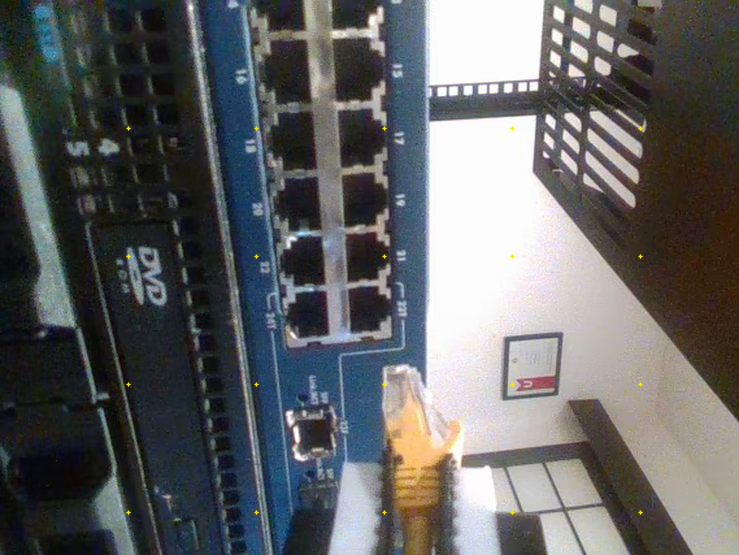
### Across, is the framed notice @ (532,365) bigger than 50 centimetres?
No.

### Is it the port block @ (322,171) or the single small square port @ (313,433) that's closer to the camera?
The port block.

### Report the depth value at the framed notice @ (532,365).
352.4 centimetres.

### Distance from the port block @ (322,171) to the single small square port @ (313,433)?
7.0 centimetres.

